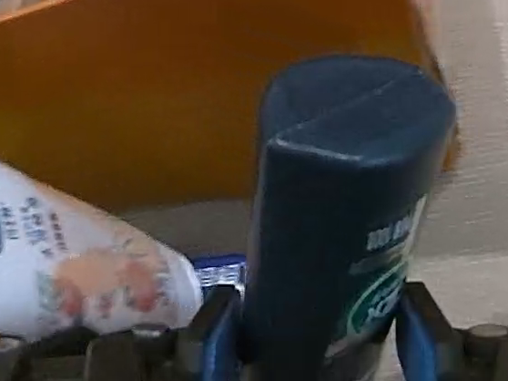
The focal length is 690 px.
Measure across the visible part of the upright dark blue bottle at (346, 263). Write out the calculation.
True size ≈ 2.3 cm
Endpoints: (249, 254), (407, 270)
Size in the image = √((407 - 249)² + (270 - 254)²) = 159 px
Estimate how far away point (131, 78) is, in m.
0.162
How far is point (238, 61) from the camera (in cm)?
15.7
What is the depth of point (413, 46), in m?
0.148
